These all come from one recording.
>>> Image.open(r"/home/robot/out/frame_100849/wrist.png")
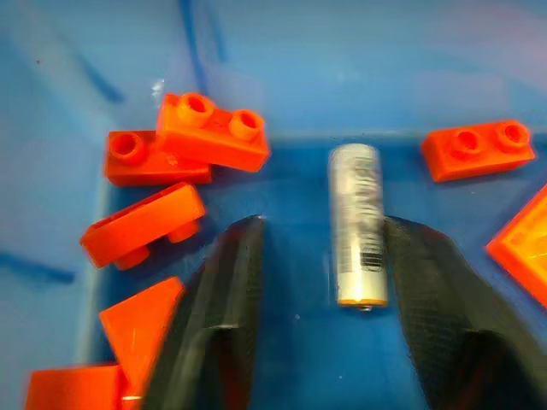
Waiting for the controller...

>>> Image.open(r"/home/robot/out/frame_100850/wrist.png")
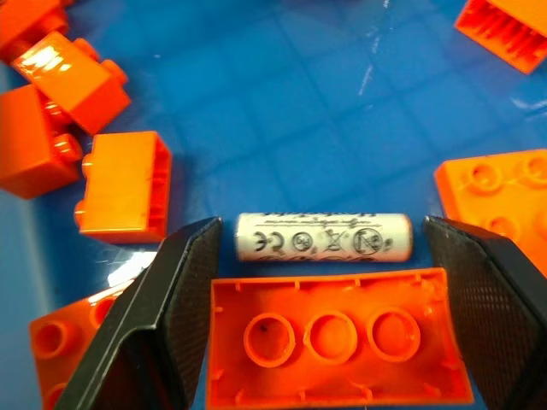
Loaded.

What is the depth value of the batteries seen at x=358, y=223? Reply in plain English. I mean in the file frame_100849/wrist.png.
As far as I can tell, the batteries seen at x=358, y=223 are 100 mm from the camera.
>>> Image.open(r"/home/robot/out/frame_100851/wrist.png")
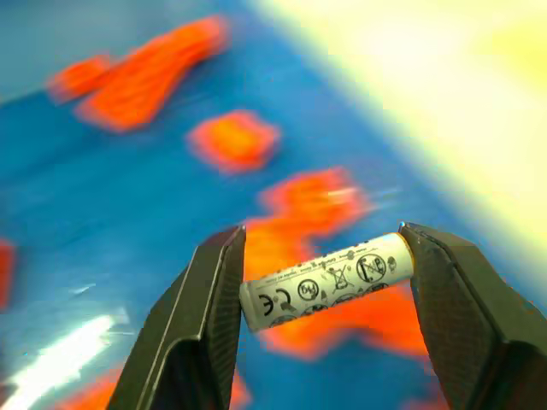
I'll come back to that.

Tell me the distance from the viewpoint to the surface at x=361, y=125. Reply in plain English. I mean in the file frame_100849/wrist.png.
Measured from the camera, the surface at x=361, y=125 is 121 mm away.
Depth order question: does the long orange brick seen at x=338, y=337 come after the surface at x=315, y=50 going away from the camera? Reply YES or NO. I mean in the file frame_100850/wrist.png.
NO
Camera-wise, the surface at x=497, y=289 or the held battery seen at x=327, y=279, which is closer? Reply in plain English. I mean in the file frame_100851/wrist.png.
Comparing how far the surface at x=497, y=289 and the held battery seen at x=327, y=279 are from the camera, the nearer is the surface at x=497, y=289.
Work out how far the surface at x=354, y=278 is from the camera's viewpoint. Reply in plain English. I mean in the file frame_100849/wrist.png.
The surface at x=354, y=278 is at a depth of 94 mm.
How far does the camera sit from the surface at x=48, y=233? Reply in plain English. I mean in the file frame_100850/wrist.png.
The camera depth at the surface at x=48, y=233 is 110 mm.
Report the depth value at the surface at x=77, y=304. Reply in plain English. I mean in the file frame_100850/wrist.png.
The surface at x=77, y=304 sits 89 mm from the camera.
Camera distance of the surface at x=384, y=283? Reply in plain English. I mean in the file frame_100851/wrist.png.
The picture puts the surface at x=384, y=283 at a depth of 90 mm.
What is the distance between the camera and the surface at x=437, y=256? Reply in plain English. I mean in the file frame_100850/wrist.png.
The surface at x=437, y=256 has a depth from the camera of 93 mm.
